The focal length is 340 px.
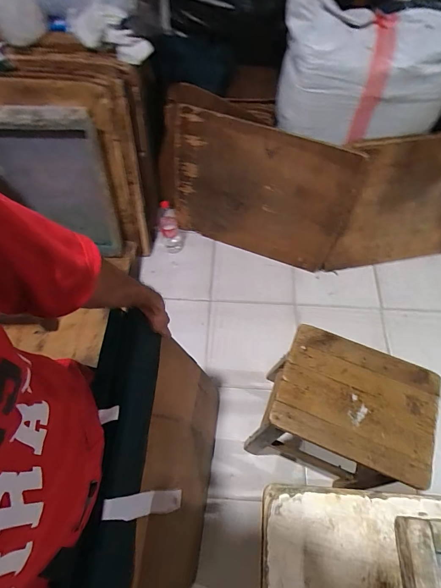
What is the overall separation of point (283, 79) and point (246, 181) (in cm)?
41.0

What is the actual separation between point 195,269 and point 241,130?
659 mm

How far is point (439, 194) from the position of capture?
1515 millimetres

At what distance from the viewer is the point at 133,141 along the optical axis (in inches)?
51.79

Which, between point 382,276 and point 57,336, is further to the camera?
point 382,276

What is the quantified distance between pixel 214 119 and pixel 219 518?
1.510 metres

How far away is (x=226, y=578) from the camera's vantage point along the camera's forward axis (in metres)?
1.131

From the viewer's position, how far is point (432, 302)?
5.378 feet

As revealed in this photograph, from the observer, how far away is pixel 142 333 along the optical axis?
28.99 inches

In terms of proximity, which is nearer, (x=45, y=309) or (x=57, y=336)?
(x=45, y=309)

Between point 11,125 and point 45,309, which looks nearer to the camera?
point 45,309

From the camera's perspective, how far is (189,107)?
140.9 centimetres

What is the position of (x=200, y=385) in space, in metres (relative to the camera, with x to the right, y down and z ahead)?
(-0.062, 0.290, 1.079)

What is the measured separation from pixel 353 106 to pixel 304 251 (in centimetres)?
64.9

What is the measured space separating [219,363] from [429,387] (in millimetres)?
810

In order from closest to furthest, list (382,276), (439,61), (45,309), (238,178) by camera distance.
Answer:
(45,309)
(439,61)
(238,178)
(382,276)

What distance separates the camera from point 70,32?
121.9 centimetres

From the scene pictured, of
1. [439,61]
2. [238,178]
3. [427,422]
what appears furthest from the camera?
[238,178]

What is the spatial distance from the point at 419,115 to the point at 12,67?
1418 millimetres

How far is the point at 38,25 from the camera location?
1175 mm

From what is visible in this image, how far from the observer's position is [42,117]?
3.901ft

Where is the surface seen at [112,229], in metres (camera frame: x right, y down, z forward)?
(-0.463, -0.278, 1.462)

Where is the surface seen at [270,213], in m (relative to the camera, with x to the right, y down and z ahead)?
(0.234, -0.377, 1.603)
